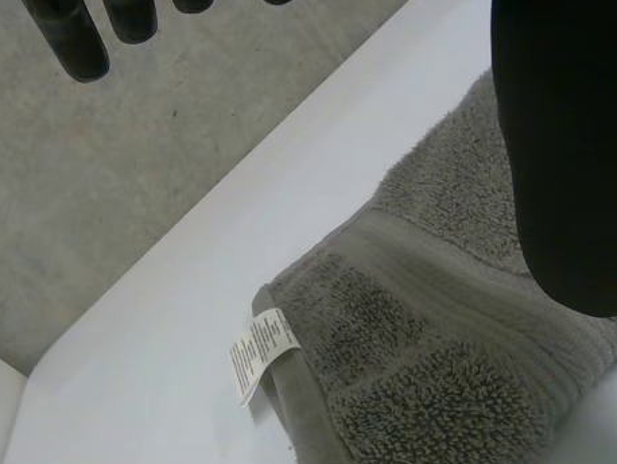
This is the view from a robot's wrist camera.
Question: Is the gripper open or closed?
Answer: The gripper looks open, with a wide gap between its dark parts at the edges of the view.

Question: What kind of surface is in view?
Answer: It is a plain, smooth white surface, like a tabletop.

Question: The white label at (266, 351) is how far from the camera? Roughly is fine. Write numbers in words.
Answer: Two hundred sixty-seven millimetres

Question: How much further from the lens than the spot at (241, 447) is the spot at (74, 115)? Roughly is fine. Write numbers in words.
Answer: Three hundred thirty-one millimetres

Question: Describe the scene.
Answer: A grayish terry towel with a woven band and a printed white tag lies on a white surface. Beyond the surface's edge is a plain gray area that looks like a concrete floor. Black gripper parts reach into view from the top and the right.

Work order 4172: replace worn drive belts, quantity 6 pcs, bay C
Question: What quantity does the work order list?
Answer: 6 pcs

Question: The spot at (255, 274) nearer to the lens than the spot at (228, 188)?
Answer: Yes

